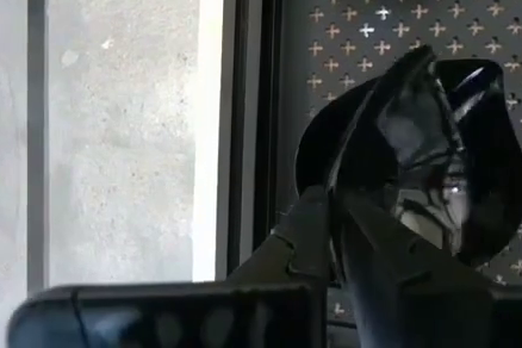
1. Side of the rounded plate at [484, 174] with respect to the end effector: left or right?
right
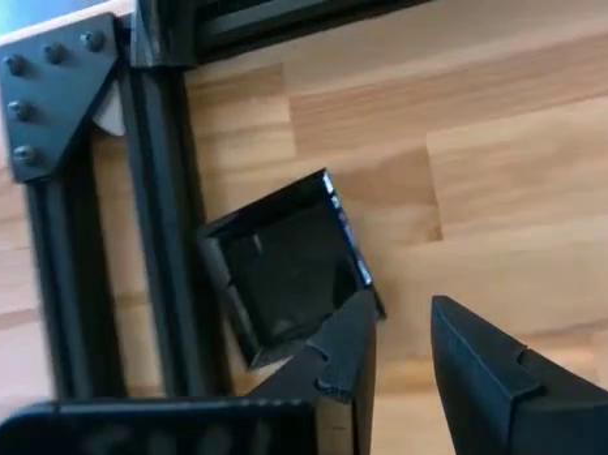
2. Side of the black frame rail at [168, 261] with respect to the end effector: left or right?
left
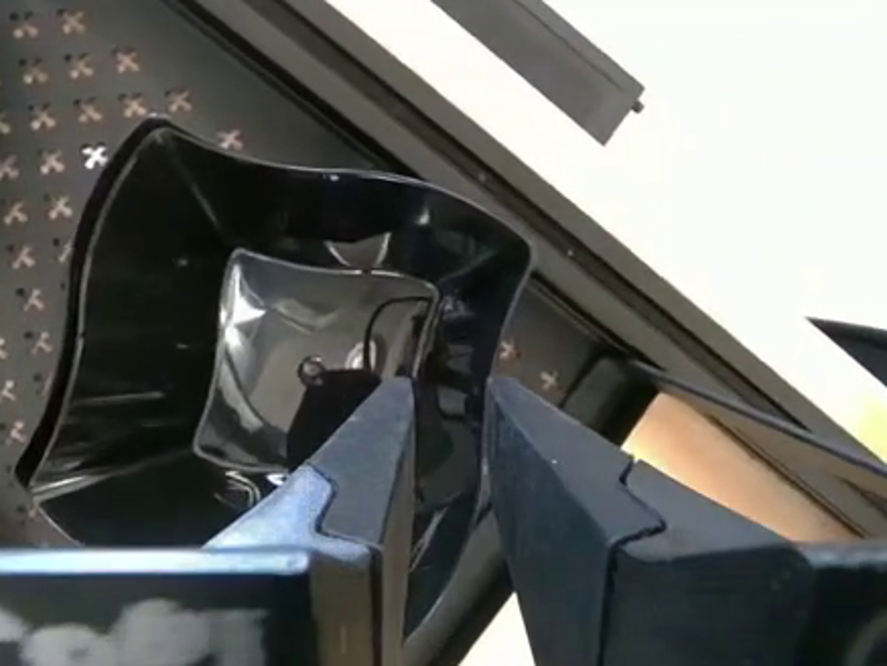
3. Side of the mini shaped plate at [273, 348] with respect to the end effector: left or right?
left
